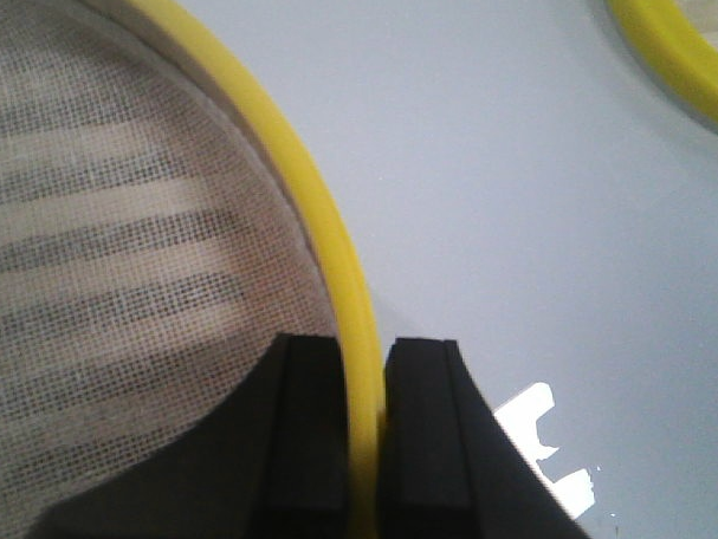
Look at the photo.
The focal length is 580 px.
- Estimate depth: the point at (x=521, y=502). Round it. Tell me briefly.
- Depth: 7cm.
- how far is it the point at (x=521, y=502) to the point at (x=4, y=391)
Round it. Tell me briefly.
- 13cm or so.
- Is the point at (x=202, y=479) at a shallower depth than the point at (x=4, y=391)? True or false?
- True
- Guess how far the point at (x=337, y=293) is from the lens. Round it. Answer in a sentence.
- It's about 10cm away.
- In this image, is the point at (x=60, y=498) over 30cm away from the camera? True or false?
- False
